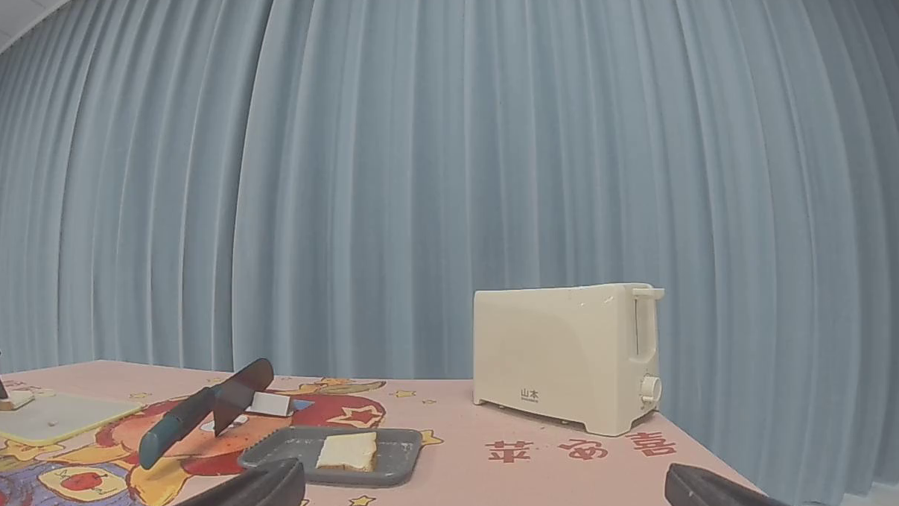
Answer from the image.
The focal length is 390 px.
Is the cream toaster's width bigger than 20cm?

No

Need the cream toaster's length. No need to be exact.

23cm

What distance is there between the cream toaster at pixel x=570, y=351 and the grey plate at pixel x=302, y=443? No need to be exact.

30cm

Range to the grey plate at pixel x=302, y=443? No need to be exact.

36cm

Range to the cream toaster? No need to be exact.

42cm

